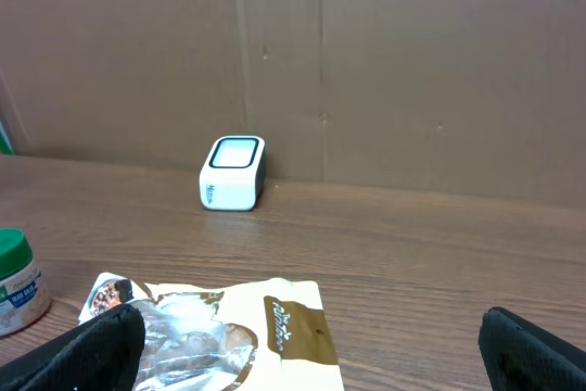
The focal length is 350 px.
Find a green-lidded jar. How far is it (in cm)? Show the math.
Location: (9, 293)
Opposite edges: (10, 229), (10, 331)
Apparent size = 331 - 229 = 102 px
Real size: about 9.7 cm
Distance from the camera = focal length * real size / apparent size = 350 * 9.7 / 102 = 33.3 cm
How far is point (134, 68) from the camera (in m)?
0.683
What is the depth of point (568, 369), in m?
0.063
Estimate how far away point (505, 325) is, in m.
0.083
